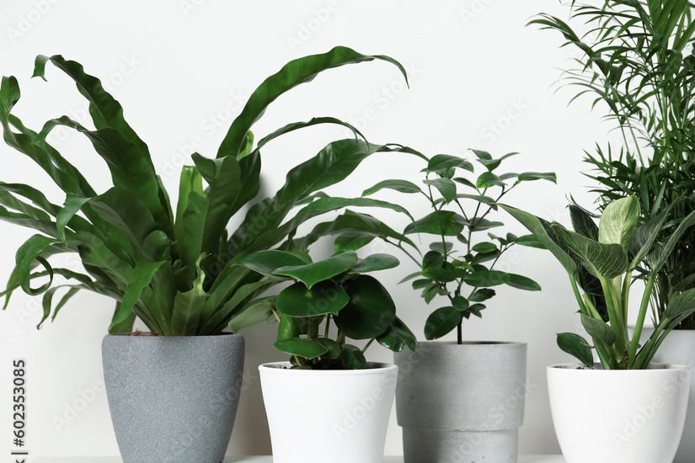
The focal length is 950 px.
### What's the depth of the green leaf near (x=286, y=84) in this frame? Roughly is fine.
It's about 96 cm away.

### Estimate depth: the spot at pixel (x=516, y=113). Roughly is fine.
It's roughly 119 cm from the lens.

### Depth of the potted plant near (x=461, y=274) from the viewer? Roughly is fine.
Depth: 97 cm.

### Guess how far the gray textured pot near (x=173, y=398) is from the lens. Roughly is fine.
99 cm.

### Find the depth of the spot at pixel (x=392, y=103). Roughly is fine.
It's 119 cm away.

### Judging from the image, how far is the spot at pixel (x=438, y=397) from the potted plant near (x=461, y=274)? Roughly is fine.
Around 13 cm, point to point.

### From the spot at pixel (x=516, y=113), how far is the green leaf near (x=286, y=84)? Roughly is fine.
About 34 cm, straight-line.

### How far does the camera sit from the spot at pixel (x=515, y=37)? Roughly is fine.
Somewhere near 119 cm.

